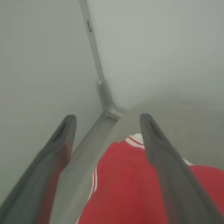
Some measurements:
How far is the garment at [129, 192] to the metal strip at [101, 80], in mm? Number only.
538
closer one? the garment at [129, 192] / the metal strip at [101, 80]
garment
distance the surface at [188, 121] and the surface at [150, 145]
(in mm) Number only.
295
What's the z-distance of the surface at [88, 115] from the camera, in mm? Number only.
672
